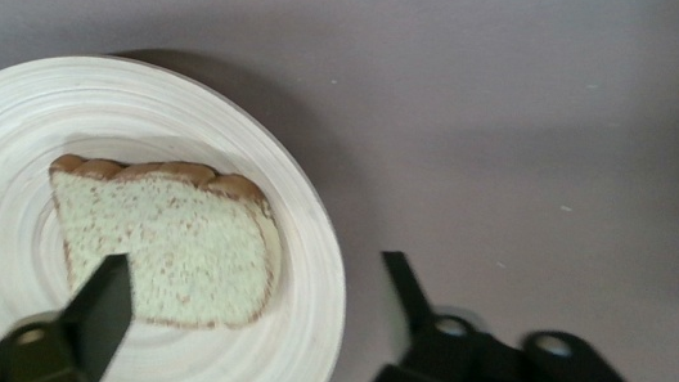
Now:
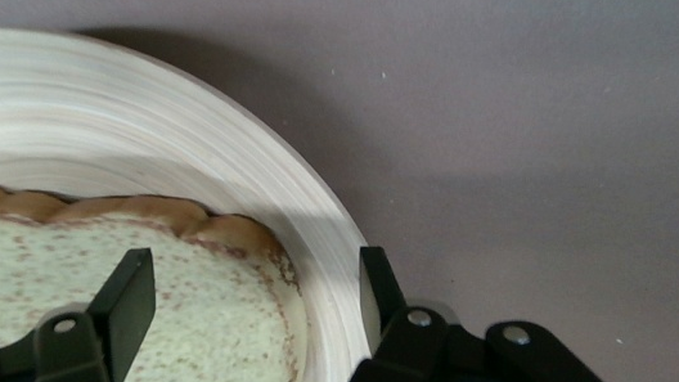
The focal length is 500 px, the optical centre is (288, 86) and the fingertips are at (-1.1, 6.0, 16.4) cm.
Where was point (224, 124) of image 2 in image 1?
[225, 116]
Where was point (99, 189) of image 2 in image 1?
[143, 158]
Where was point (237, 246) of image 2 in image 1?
[233, 192]
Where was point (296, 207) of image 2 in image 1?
[271, 168]
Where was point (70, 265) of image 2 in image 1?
[126, 206]
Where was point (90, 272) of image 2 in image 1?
[140, 210]
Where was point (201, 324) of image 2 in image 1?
[211, 244]
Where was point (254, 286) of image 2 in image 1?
[244, 217]
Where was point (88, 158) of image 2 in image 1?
[136, 137]
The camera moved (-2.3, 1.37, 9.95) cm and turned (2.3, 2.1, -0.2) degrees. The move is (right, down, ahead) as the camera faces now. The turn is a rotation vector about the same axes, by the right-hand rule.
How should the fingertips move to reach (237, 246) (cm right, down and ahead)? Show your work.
Match in image 1: (233, 192)
Lens distortion: small
Corrected for the turn = (233, 192) rotated by (-2.3, -2.1, 0.2) degrees = (213, 213)
Shift in y = 213 − 246 = -33 px
Pixels from centre = 213 − 86 = 127 px
Depth = (focal length × move down − pixels from centre × move ahead) / shift = (500 × 1.37 − 127 × 9.95) / (-33) = (685 − 1263.65) / (-33) = -578.65 / (-33) = 17.5 cm
Right of the camera = (x − centre x) × depth / focal length = (237 − 288) × 17.5 / 500 = -1.8 cm
Down from the camera = (y − centre y) × depth / focal length = (246 − 86) × 17.5 / 500 = 5.6 cm
Offset = (right, down, depth) − fingertips = (-1.8, 5.6, 17.5) − (-1.1, 6.0, 16.4) = (-0.7, -0.4, 1.1) cm
Between the fingers? maybe
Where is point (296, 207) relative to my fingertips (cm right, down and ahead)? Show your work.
Match in image 1: (271, 168)
Lens distortion: small
Corrected for the turn = (271, 168) rotated by (-2.3, -2.1, 0.2) degrees = (252, 189)
Shift in x = 252 − 296 = -44 px
Pixels from centre = 252 − 288 = -36 px
Depth = (focal length × move right − pixels from centre × move ahead) / shift = (500 × (-2.3) − (-36) × 9.95) / (-44) = (-1150 − (-358.2)) / (-44) = -791.8 / (-44) = 18.0 cm
Right of the camera = (x − centre x) × depth / focal length = (296 − 288) × 18.0 / 500 = 0.3 cm
Down from the camera = (y − centre y) × depth / focal length = (207 − 86) × 18.0 / 500 = 4.4 cm
Offset = (right, down, depth) − fingertips = (0.3, 4.4, 18.0) − (-1.1, 6.0, 16.4) = (1.4, -1.6, 1.6) cm
Between the fingers? no
